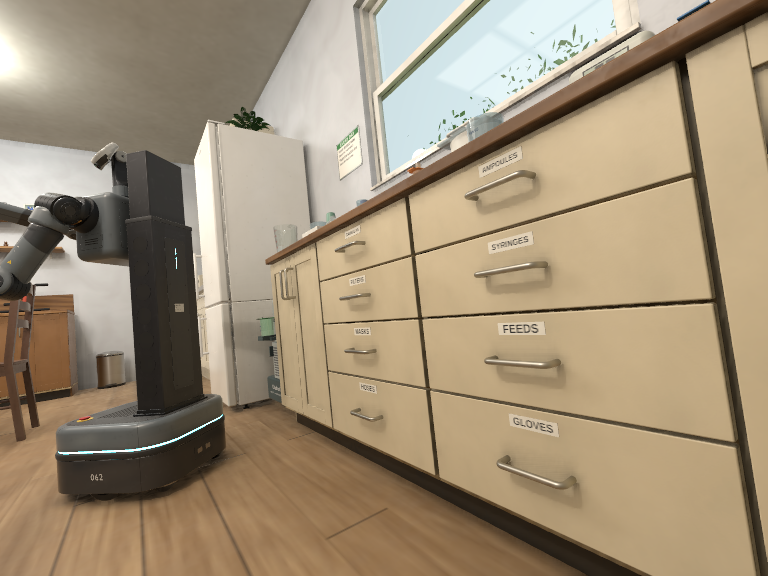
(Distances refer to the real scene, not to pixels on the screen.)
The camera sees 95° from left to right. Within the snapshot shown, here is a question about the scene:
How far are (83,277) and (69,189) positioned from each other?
101.4 cm

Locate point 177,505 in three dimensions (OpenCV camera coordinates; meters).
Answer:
(-0.637, 0.671, 1.095)

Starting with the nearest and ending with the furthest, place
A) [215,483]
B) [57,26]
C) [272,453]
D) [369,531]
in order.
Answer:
[369,531] → [215,483] → [272,453] → [57,26]

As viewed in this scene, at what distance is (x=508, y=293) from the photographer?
694 mm

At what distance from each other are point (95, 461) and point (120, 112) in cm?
368.8

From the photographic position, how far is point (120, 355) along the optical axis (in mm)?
3927

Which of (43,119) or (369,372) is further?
(43,119)

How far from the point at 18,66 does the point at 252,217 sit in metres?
2.422

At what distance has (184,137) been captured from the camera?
4.089 metres

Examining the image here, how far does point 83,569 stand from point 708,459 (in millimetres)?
1269

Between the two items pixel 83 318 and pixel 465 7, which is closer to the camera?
pixel 465 7

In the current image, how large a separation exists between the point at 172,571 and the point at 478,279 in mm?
941

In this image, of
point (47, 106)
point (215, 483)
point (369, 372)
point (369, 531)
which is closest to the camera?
point (369, 531)

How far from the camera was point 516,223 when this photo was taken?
67.3 cm

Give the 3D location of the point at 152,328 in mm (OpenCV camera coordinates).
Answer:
(-827, 145, 1268)

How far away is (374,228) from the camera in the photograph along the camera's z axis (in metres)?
1.059

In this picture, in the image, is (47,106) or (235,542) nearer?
(235,542)

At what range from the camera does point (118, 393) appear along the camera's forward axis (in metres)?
3.386

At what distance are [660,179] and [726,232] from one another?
0.104 meters

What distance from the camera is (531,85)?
49.13 inches

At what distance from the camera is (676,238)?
0.478 meters

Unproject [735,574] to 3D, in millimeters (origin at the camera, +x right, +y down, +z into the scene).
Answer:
(442, 361, 446)

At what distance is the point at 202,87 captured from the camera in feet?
10.735
